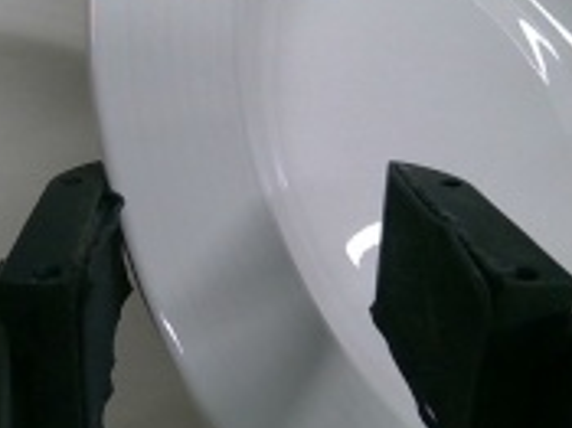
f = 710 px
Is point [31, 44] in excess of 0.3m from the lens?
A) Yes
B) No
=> B) No
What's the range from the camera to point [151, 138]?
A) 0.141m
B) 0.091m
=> B) 0.091m
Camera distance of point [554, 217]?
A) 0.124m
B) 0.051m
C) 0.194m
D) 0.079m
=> C) 0.194m
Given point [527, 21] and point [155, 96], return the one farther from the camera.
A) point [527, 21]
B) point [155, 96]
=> A) point [527, 21]
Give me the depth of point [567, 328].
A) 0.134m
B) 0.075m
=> B) 0.075m
